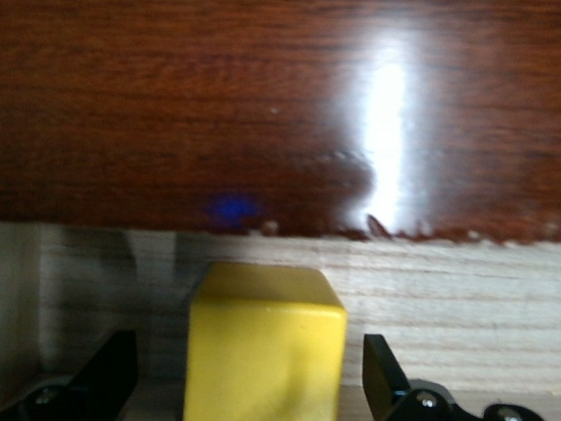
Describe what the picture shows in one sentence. A yellow block sits between two black gripper fingers inside a pale wooden compartment, below a glossy reddish-brown wooden surface.
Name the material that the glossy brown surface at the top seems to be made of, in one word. Wood
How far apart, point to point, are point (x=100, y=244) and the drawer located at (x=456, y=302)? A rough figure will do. ~161 mm.
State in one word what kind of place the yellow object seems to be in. Drawer
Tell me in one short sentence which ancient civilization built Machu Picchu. The Inca civilization built Machu Picchu.
